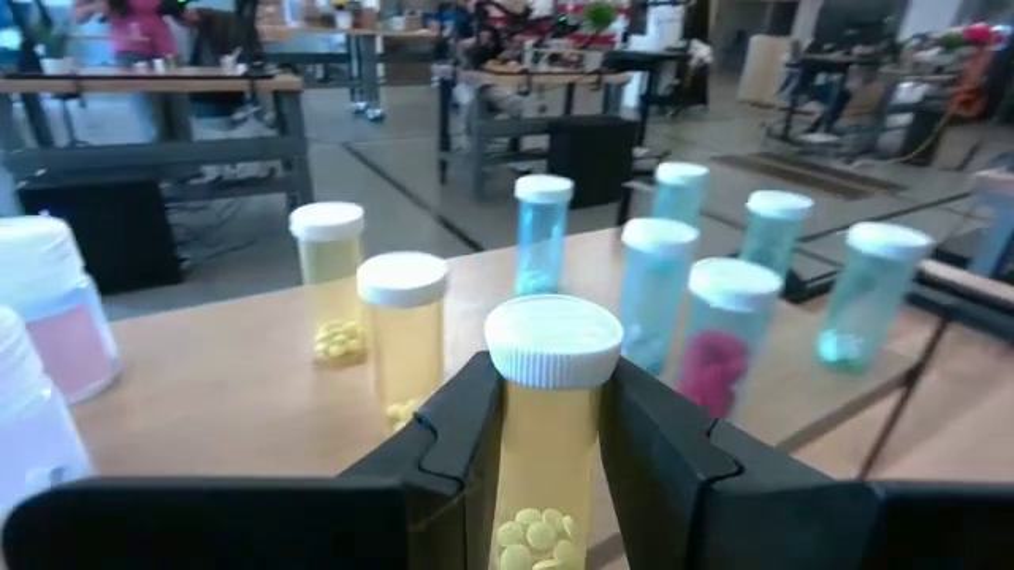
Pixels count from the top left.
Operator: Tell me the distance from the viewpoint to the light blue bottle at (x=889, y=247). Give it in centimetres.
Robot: 19.9 centimetres
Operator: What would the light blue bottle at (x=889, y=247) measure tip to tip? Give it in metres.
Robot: 0.066 metres
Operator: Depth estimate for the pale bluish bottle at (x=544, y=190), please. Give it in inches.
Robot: 9.7 inches
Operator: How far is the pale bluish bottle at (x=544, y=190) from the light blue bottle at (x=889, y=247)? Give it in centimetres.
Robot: 14.4 centimetres
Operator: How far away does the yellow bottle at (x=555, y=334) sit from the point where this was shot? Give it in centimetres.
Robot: 9.7 centimetres
